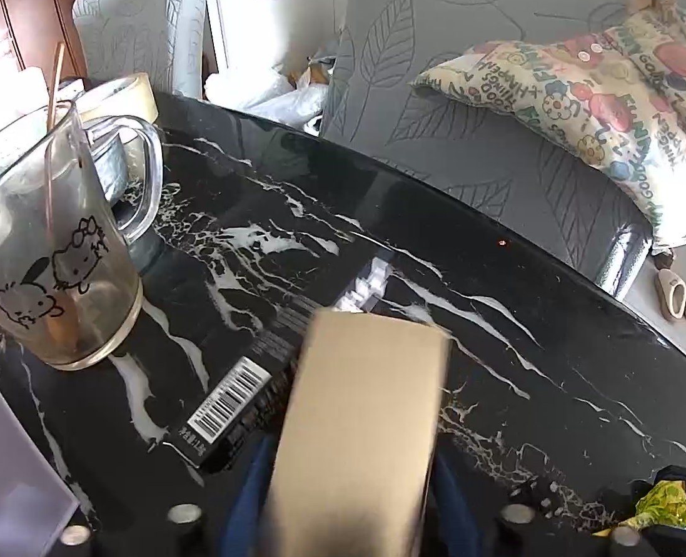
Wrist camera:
distance from the desk at (535,318) to point (317,483)? Roughly is fine. Say it as you would aloud. one hundred thirty-seven millimetres
closer one? the desk at (535,318) / the tan cardboard box at (360,455) the tan cardboard box
How far away from the viewer does the grey chair at (473,124) sit? Roughly is fine. Say it as you would aloud. three hundred fifty-two millimetres
Point (317,483) — depth? Roughly is fine. Say it as you would aloud. ninety-three millimetres
Need depth of point (135,399) from the camera. Roughly is fine. Say it as you would aloud. one hundred forty-eight millimetres
